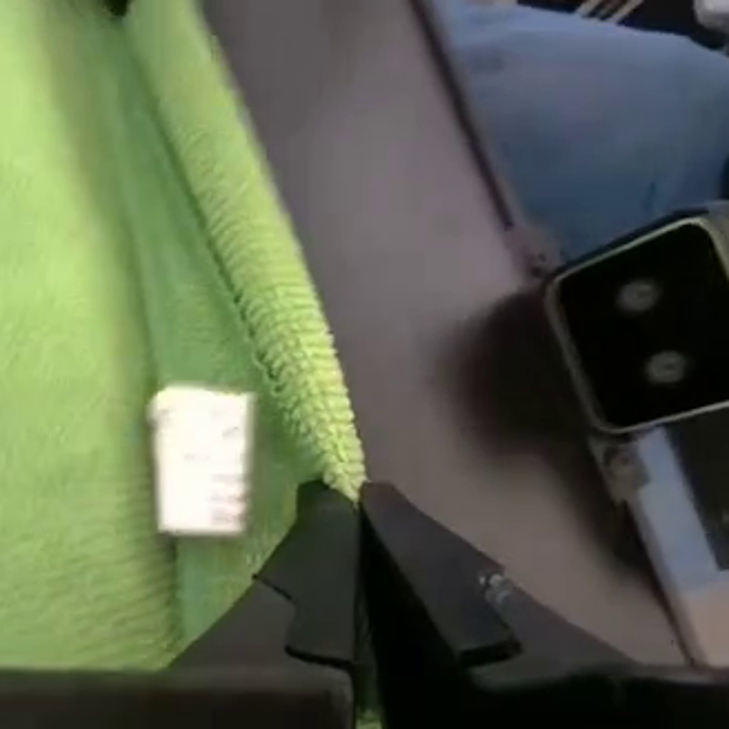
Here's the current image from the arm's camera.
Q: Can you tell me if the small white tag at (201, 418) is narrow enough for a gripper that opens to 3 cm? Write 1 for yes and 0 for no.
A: 1
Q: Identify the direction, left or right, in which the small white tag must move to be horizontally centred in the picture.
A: Right
